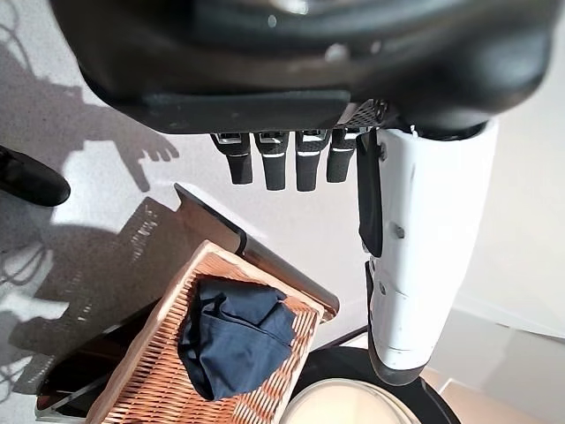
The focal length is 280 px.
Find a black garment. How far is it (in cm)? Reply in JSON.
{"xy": [236, 336], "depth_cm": 30.7}
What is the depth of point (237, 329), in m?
0.307
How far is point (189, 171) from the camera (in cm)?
55.9
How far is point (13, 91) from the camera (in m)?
0.385
